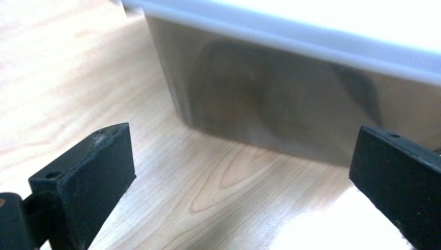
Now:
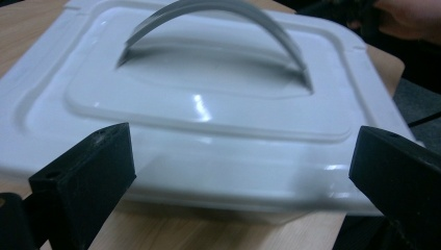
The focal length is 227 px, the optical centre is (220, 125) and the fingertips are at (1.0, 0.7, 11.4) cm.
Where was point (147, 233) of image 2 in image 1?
[218, 160]
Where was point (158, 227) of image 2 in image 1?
[234, 153]
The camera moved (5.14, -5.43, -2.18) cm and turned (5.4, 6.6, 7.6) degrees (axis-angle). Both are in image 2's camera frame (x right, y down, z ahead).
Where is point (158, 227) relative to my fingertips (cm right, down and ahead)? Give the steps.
Same point in image 1: (234, 153)
Lens distortion: small
Without the rotation = (234, 153) rotated by (-5.4, -6.6, -7.6) degrees = (213, 175)
Disparity in x = 213 - 158 = 55 px
Pixels from centre = 213 - 220 = -7 px
Depth = (focal length · move right - pixels from centre · move ahead) / disparity = (227 · 5.14 - (-7) · (-2.18)) / 55 = (1166.78 - 15.26) / 55 = 1151.52 / 55 = 20.9 cm
Right of the camera = (x - centre x) · depth / focal length = (158 - 220) · 20.9 / 227 = -5.7 cm
Down from the camera = (y - centre y) · depth / focal length = (227 - 125) · 20.9 / 227 = 9.4 cm
Offset = (right, down, depth) - fingertips = (-5.7, 9.4, 20.9) - (1.0, 0.7, 11.4) = (-6.7, 8.7, 9.5) cm
If I closed now, would that point be between the fingertips? no
